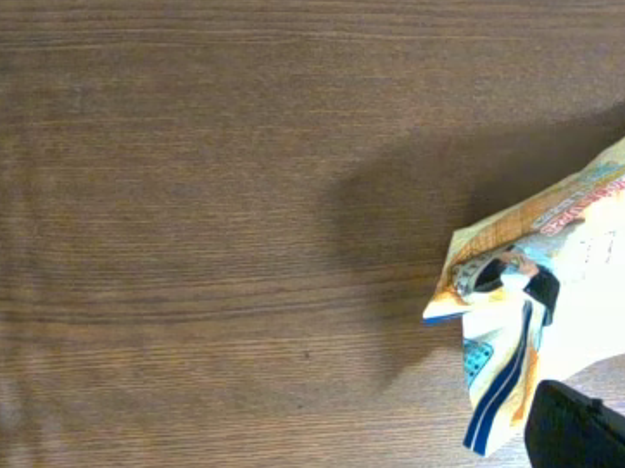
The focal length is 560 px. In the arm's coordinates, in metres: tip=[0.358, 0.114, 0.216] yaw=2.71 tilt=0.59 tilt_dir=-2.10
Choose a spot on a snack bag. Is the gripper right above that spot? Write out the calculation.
Snack bag: pixel (601, 273)
Going straight down, the gripper lands at: (227, 329)
Error right in the picture ≈ 0.199 m
Error up in the picture ≈ 0.032 m
Picture right, in the arm's axes = (cos(yaw), sin(yaw)) = (cos(2.71), sin(2.71)) = (-0.908, 0.418)
Picture up, in the arm's axes = (-sin(yaw), cos(yaw)) = (-0.418, -0.908)
Move = error right · picture right + error up · picture up = 0.199 · (-0.908, 0.418) + 0.032 · (-0.418, -0.908) = (-0.194, 0.054) m
New position = tip + move = (0.358, 0.114) + (-0.194, 0.054) = (0.164, 0.168) m
Length of the move = √((-0.194)² + 0.054²) = 0.201 m
Lined up (within 0.02 m)? 0.201 ≥ 0.02, so no
